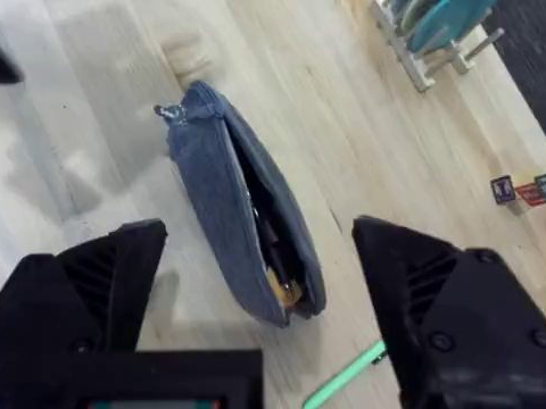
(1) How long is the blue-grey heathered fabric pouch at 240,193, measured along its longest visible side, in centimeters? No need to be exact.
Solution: 23 centimeters.
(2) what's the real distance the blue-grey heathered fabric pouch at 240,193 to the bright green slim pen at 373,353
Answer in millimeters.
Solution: 217 millimeters.
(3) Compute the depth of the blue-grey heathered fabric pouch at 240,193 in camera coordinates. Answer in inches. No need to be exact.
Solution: 13 inches.
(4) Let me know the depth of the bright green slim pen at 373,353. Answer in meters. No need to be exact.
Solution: 0.41 meters.
